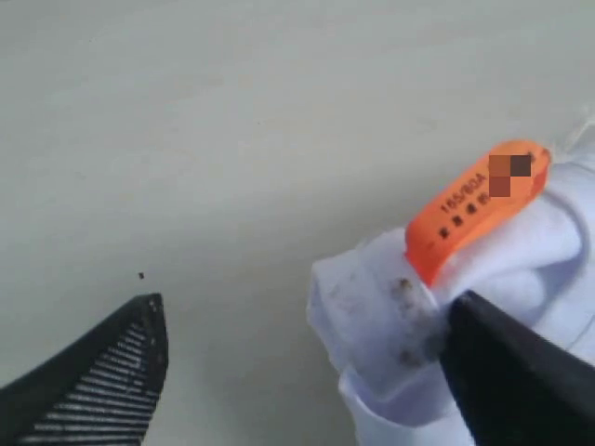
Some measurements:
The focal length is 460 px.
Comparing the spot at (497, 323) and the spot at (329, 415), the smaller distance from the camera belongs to the spot at (497, 323).
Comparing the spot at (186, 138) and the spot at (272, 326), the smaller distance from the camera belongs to the spot at (272, 326).
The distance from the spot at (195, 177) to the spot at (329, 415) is 141 millimeters.
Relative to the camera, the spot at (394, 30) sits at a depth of 252 millimeters.
